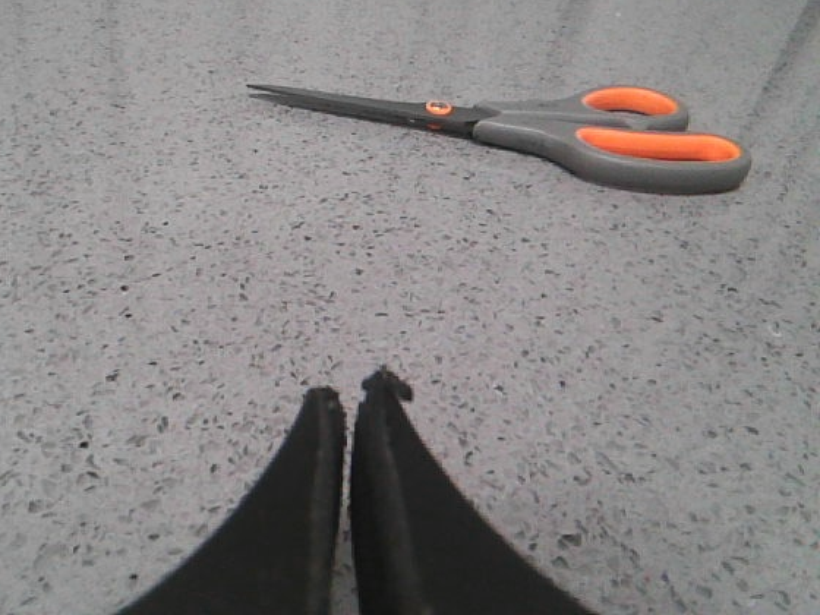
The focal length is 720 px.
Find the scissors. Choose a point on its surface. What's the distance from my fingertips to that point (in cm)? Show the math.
Where the fingertips would meet: at (349, 439), depth ≈ 11.6 cm
Scissors: at (529, 135), depth ≈ 28.4 cm
Forward = object depth - fingertip depth = 28.4 - 11.6 = 16.8 cm
Right of the fingertips ≈ 7.0 cm
Down from the fingertips ≈ -7.2 cm
Straight-line distance = √(forward² + right² + down²) = √(16.8² + 7.0² + (-7.2)²) = 19.6 cm
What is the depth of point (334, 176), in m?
0.260
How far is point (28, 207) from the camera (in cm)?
22.7
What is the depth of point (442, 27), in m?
0.401
